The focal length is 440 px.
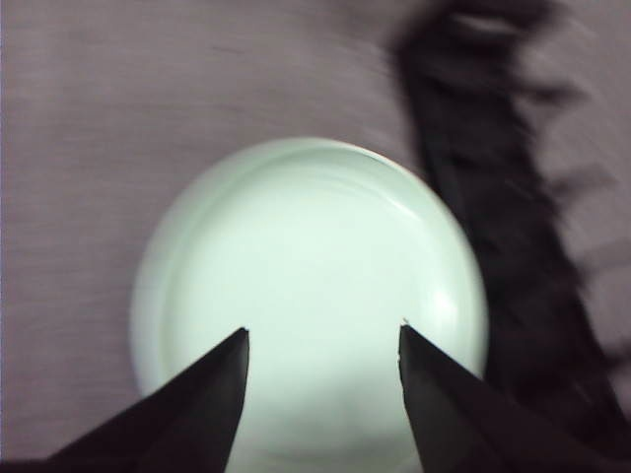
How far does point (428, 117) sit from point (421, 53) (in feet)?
0.18

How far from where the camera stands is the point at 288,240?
281 millimetres

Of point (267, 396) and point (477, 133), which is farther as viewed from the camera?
point (477, 133)

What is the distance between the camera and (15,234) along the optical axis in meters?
0.23

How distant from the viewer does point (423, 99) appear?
35.6 cm

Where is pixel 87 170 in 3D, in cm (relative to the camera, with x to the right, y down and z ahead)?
(-13.1, -3.6, 24.8)

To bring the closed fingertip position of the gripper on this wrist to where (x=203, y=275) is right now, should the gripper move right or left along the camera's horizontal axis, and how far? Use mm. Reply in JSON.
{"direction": "left", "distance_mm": 70}

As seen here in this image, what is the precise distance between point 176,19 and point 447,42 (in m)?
0.21

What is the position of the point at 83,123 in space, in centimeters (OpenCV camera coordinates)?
(-13.6, -6.3, 25.4)

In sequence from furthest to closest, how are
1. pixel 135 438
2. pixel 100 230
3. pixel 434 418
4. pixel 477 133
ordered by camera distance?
pixel 477 133 > pixel 100 230 > pixel 434 418 > pixel 135 438

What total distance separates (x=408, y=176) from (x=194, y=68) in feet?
0.52

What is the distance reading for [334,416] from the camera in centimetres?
27.1

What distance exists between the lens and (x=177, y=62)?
0.941ft

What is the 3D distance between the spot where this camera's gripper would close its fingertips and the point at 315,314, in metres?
0.15

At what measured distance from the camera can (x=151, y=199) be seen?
259 mm

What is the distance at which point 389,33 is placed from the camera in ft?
1.22

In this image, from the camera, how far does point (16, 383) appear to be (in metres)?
0.21

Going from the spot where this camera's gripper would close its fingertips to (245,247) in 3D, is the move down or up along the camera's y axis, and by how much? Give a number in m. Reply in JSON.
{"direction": "up", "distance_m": 0.022}

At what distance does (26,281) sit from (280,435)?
6.20 inches

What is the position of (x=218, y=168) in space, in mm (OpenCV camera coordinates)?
(-66, -42, 280)

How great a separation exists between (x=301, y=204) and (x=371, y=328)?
0.09 metres

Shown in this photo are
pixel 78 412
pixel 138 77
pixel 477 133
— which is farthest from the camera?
pixel 477 133

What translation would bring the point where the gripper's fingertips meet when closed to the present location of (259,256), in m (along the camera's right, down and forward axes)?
(-0.040, -0.016, 0.146)

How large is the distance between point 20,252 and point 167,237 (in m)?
0.07

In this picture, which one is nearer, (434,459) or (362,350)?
(434,459)

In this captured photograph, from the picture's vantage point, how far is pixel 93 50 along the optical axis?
26.5 centimetres

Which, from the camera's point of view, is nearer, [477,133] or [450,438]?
[450,438]
